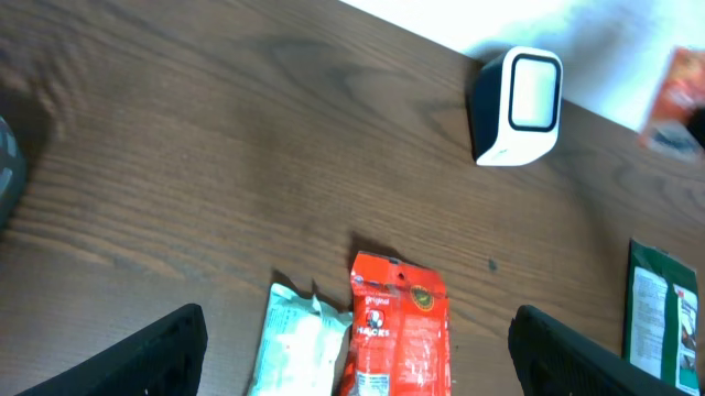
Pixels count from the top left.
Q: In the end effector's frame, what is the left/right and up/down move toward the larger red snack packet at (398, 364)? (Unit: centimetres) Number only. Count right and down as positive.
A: 4.1, 21.4
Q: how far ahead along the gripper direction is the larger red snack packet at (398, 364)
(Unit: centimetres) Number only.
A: 16.0
